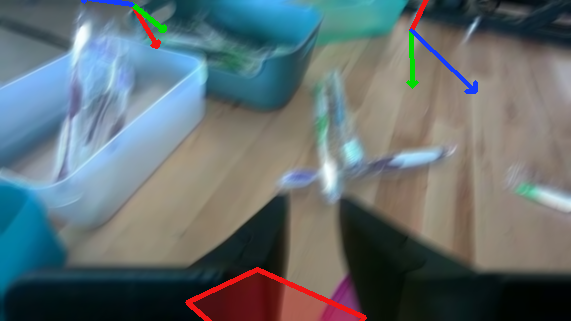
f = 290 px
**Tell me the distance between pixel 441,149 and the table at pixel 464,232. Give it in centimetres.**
approximately 9.8 cm

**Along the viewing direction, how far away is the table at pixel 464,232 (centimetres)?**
approximately 24.8 cm

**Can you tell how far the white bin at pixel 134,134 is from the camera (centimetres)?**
approximately 22.4 cm

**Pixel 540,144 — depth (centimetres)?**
approximately 33.6 cm

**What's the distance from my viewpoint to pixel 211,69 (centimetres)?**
approximately 31.4 cm

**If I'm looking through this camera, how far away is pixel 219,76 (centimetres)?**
approximately 31.8 cm

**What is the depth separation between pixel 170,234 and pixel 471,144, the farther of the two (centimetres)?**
approximately 9.9 cm

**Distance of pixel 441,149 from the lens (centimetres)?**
approximately 31.1 cm

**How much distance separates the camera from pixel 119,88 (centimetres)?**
approximately 30.5 cm

